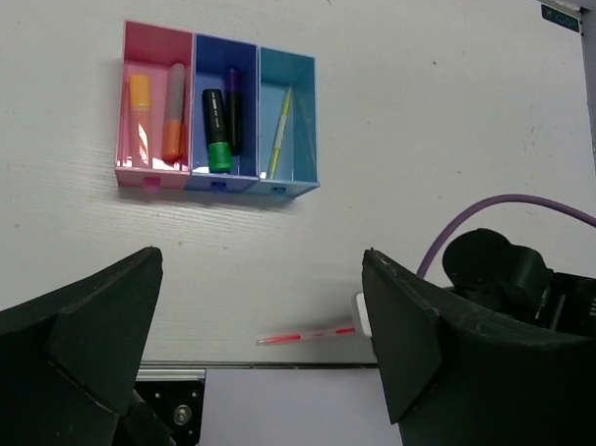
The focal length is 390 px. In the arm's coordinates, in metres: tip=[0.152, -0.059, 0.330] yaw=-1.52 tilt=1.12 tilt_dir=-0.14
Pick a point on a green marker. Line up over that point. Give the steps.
Green marker: pixel (218, 150)
Spot straight below the gripper: (167, 278)
Offset right in the image ≈ 0.049 m
Offset up in the image ≈ 0.155 m
Image right, in the arm's axes = (cos(yaw), sin(yaw)) = (cos(-1.52), sin(-1.52)) = (0.051, -0.999)
Image up, in the arm's axes = (-sin(yaw), cos(yaw)) = (0.999, 0.051)
Move = offset right · image right + offset up · image up = 0.049 · (0.051, -0.999) + 0.155 · (0.999, 0.051) = (0.157, -0.041) m
New position = tip + move = (0.152, -0.059) + (0.157, -0.041) = (0.309, -0.100) m
Length of the move = √(0.157² + (-0.041)²) = 0.162 m
Lined up before the move (within 0.02 m)? 0.162 ≥ 0.02, so no
